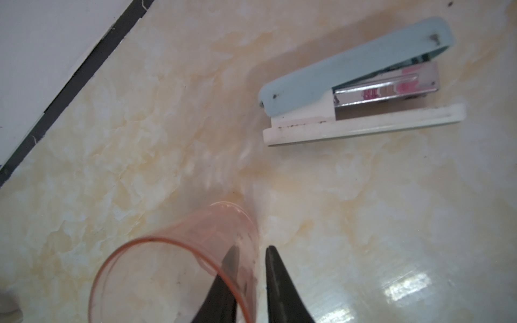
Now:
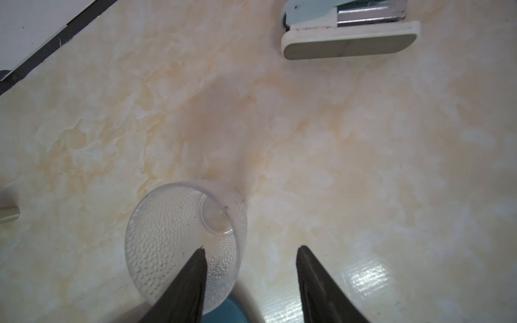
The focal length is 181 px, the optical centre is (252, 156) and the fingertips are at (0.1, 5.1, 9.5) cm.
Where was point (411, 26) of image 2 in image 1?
[451, 112]
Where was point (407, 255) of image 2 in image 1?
out of view
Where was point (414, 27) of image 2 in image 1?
[456, 114]
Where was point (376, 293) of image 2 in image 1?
out of view
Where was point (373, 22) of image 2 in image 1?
[389, 104]
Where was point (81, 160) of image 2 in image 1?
[69, 264]
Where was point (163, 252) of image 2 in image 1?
out of view
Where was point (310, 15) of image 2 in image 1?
[296, 105]
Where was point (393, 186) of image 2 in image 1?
[439, 311]
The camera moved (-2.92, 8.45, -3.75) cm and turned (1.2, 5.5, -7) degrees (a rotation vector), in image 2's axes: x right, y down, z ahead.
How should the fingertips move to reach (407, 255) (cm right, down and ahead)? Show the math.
In image 1: out of view, so can't triangulate
Estimated depth ≈ 16.1 cm
Right of the camera ≈ 13.9 cm
Down from the camera ≈ 8.3 cm
From the fingertips = (right, down, depth) - fingertips = (13.9, 8.3, 16.1) - (0.1, 5.1, 9.5) = (13.8, 3.2, 6.6) cm
Is that point where the fingertips would close? no
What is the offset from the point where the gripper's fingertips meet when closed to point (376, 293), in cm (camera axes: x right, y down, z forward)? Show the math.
In image 1: out of view, so can't triangulate
Estimated depth ≈ 16.4 cm
Right of the camera ≈ 11.3 cm
Down from the camera ≈ 11.6 cm
From the fingertips = (right, down, depth) - fingertips = (11.3, 11.6, 16.4) - (0.1, 5.1, 9.5) = (11.2, 6.5, 6.9) cm
Is that point where the fingertips would close? no
